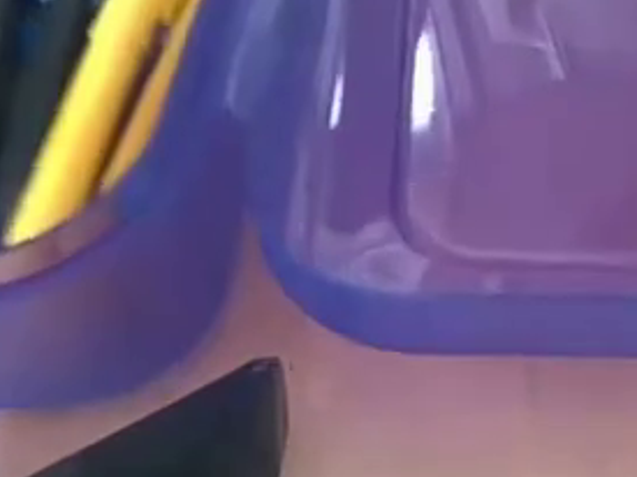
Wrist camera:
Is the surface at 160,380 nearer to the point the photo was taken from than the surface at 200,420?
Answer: No.
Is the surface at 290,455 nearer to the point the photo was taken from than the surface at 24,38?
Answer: Yes.
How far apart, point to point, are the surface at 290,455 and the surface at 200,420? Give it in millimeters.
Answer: 33 mm.
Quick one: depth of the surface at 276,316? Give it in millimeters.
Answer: 129 mm.
